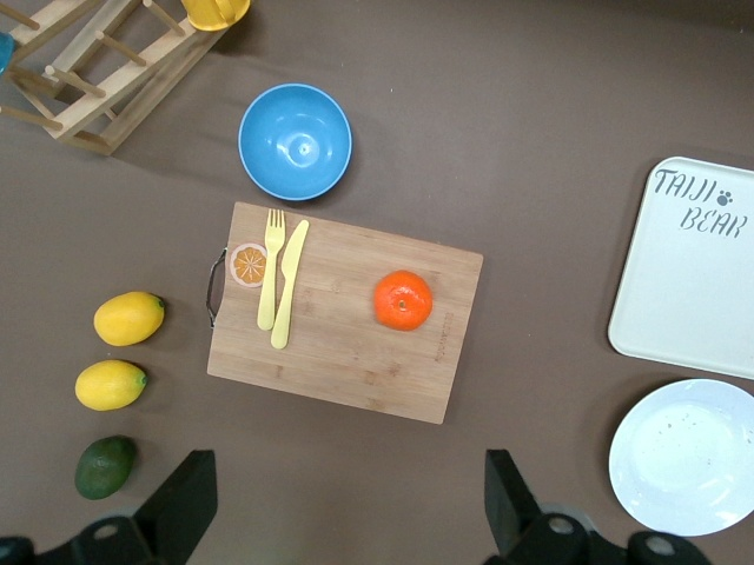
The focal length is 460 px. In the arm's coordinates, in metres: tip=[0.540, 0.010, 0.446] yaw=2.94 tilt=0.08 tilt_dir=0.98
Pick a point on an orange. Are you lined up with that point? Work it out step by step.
Orange: at (402, 293)
Where the gripper would land: (382, 285)
Error right in the picture ≈ 0.024 m
Error up in the picture ≈ -0.008 m
Picture right, in the arm's axes = (cos(yaw), sin(yaw)) = (cos(2.94), sin(2.94)) = (-0.980, 0.200)
Picture up, in the arm's axes = (-sin(yaw), cos(yaw)) = (-0.200, -0.980)
Move = error right · picture right + error up · picture up = 0.024 · (-0.980, 0.200) + (-0.008) · (-0.200, -0.980) = (-0.022, 0.013) m
Goal = tip + move = (0.540, 0.010) + (-0.022, 0.013) = (0.518, 0.023) m
Length of the move = √((-0.022)² + 0.013²) = 0.026 m
Lined up (within 0.02 m)? 0.026 ≥ 0.02, so no
